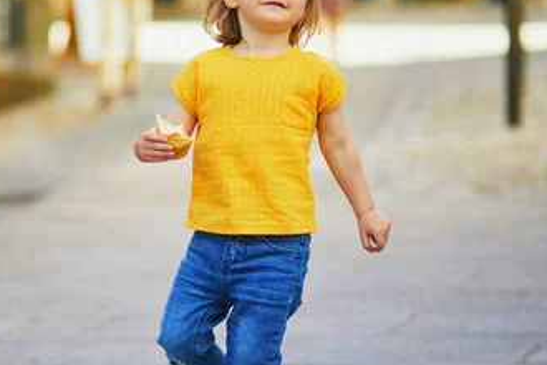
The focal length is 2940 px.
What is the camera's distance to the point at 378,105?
76.2ft

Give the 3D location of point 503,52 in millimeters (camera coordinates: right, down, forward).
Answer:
(2370, -1344, 30467)

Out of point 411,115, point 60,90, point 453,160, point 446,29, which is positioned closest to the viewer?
point 453,160

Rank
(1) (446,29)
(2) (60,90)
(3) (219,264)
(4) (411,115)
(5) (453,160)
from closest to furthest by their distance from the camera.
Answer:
(3) (219,264), (5) (453,160), (4) (411,115), (2) (60,90), (1) (446,29)

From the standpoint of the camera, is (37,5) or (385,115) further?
(37,5)

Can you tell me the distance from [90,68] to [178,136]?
78.4ft

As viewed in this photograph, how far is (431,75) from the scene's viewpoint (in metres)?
26.5

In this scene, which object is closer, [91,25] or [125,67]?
[125,67]

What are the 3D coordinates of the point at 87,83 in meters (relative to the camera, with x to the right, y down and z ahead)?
(-1.81, -0.96, 28.51)

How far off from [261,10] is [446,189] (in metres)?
9.67

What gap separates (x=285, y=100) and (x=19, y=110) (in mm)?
18805

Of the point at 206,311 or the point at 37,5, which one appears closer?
the point at 206,311

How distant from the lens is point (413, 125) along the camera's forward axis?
21311 millimetres

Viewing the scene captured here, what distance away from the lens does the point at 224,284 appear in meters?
7.25

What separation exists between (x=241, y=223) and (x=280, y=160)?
0.19 metres

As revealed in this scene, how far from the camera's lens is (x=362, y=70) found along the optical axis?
90.4ft

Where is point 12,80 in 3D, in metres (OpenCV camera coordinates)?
(-2.43, -0.95, 27.36)

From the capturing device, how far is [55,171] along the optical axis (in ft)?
64.0

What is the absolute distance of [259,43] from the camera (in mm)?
7316

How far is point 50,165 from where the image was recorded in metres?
20.0

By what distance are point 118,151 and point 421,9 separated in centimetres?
3151

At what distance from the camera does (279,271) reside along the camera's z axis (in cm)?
723

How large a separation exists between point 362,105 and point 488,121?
2176mm
